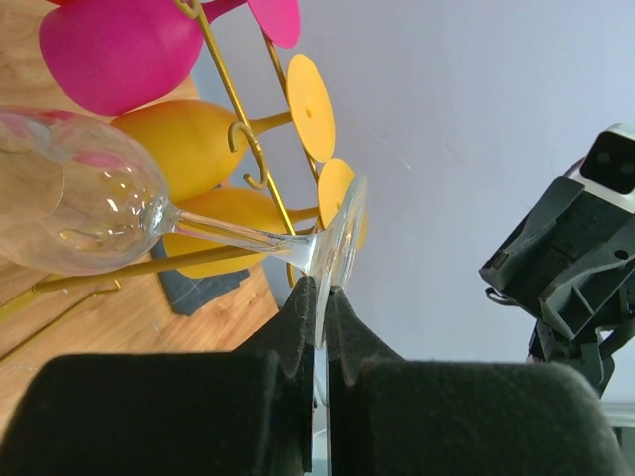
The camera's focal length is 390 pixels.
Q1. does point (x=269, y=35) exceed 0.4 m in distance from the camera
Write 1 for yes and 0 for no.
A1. 0

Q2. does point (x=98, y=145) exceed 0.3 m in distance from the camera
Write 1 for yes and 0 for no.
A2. 0

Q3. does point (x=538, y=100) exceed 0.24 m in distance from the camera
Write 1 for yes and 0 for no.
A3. 1

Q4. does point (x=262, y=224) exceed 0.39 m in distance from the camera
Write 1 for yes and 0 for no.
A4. 0

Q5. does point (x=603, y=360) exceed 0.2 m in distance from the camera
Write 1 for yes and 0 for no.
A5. 1

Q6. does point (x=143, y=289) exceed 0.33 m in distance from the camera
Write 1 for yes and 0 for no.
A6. 1

